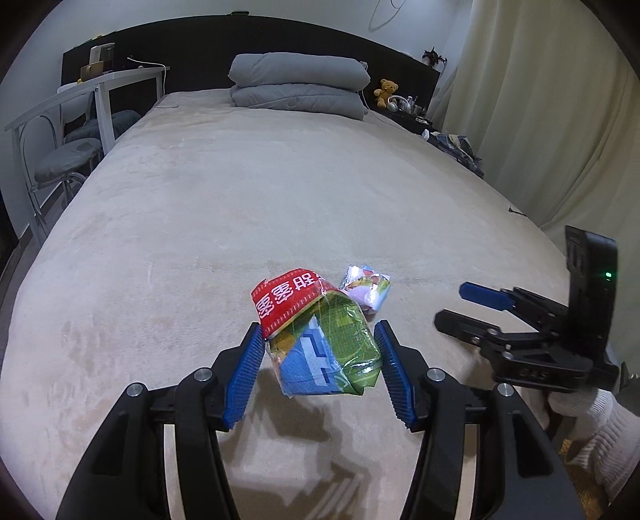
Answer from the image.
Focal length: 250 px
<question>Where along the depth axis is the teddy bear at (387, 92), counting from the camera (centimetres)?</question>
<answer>About 157.0 centimetres</answer>
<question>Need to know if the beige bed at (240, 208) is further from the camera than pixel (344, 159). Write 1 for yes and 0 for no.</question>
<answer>0</answer>
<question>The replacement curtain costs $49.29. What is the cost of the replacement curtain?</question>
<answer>$49.29</answer>
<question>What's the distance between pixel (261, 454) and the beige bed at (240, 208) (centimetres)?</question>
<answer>About 30.0 centimetres</answer>
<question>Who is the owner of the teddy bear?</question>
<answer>The photo does not show who owns the teddy bear.</answer>
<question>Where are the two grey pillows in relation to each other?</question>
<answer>One is stacked on the other.</answer>
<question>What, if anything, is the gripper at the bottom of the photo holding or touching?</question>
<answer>It is holding a colorful plastic packet with red, green and blue areas between its blue-padded jaws.</answer>
